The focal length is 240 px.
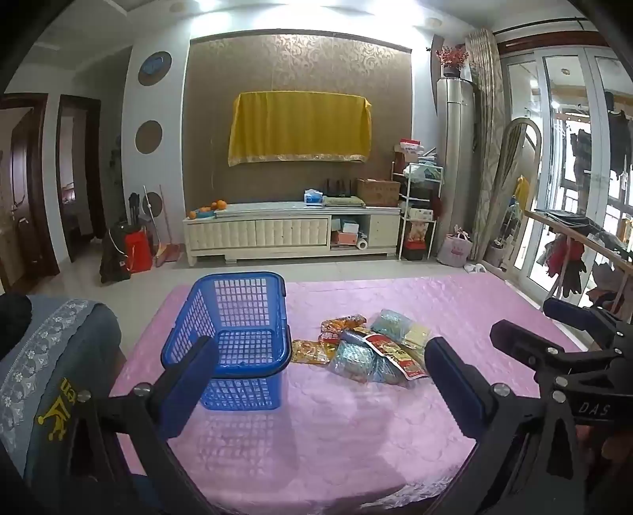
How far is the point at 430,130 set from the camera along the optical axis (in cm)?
191.2

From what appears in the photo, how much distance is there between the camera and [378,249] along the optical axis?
6.577 ft

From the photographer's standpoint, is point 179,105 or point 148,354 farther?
point 179,105

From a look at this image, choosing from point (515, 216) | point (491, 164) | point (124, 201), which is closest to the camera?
point (491, 164)

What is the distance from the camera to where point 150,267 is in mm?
1716

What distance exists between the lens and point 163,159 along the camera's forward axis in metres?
1.659

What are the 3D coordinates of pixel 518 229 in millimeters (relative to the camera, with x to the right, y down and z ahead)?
(2440, -450, 2220)

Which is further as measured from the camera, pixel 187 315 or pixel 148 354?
pixel 148 354

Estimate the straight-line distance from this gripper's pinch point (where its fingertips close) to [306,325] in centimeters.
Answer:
42.6

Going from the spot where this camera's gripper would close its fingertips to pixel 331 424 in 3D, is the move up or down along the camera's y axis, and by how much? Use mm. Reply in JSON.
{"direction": "down", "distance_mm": 207}

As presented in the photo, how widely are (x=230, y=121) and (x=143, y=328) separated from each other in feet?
5.567

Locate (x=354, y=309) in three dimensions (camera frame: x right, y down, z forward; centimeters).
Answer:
(8.6, 11.0, 60.7)

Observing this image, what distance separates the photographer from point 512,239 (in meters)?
2.213

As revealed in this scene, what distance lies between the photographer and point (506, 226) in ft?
7.144

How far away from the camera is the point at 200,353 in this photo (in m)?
0.089

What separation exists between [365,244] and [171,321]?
65.10 inches

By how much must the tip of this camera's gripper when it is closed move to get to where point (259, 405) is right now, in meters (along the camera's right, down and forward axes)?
(-0.092, 0.177, 0.185)

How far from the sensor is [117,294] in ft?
4.321

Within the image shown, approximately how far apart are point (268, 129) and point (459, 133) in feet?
5.293

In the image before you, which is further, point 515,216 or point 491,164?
point 515,216

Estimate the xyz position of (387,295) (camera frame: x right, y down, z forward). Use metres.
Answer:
(0.193, 0.084, 0.670)

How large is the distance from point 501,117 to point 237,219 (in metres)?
2.427

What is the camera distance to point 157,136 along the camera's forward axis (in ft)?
5.111

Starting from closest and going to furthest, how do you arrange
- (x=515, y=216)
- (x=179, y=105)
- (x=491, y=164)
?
(x=179, y=105)
(x=491, y=164)
(x=515, y=216)

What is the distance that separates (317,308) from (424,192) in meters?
1.648

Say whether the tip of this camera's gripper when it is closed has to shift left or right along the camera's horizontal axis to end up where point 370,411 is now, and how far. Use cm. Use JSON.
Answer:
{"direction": "right", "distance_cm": 8.0}

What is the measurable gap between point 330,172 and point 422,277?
152.7 centimetres
